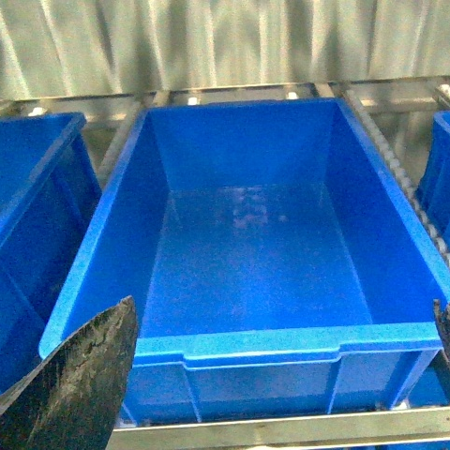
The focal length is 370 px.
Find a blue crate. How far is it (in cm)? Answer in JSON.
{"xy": [282, 269], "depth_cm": 59.0}
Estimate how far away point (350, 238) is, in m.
0.598
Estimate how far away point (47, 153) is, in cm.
54.4
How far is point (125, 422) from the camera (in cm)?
39.4
